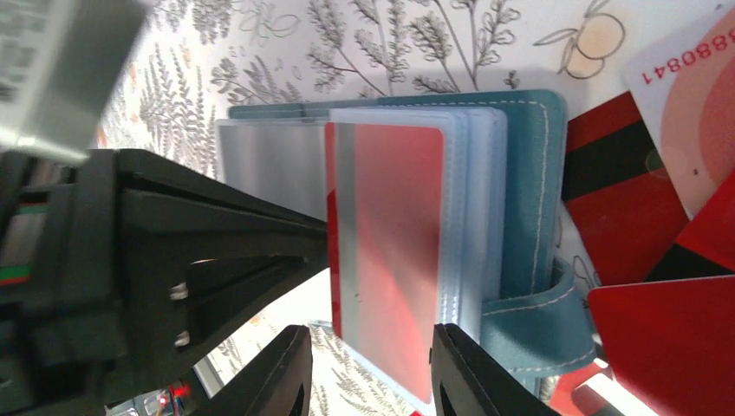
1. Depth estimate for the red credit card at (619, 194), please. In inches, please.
3.3in
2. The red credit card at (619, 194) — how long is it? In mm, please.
37mm
